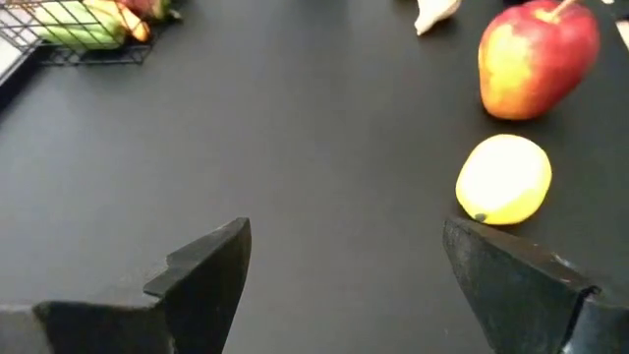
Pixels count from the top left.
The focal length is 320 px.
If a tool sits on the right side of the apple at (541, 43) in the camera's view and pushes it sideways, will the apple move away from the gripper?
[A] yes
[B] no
B
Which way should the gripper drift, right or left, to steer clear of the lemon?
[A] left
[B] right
A
